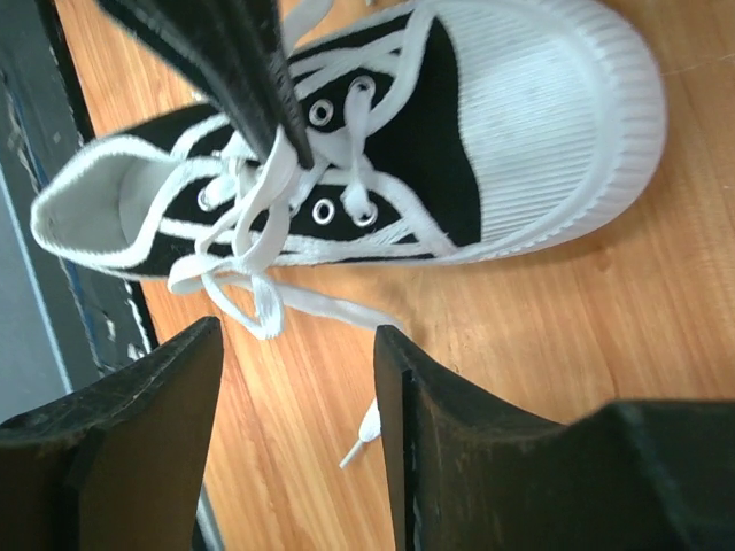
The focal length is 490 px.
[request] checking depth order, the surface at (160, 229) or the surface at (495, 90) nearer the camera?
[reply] It looks like the surface at (495, 90) is nearer.
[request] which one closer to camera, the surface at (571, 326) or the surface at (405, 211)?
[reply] Should be the surface at (405, 211).
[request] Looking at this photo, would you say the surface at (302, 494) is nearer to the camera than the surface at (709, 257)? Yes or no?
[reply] no
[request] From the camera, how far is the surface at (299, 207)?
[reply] I'd say 6.8 inches.
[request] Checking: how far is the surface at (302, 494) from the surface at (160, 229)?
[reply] It's about 6.8 inches.
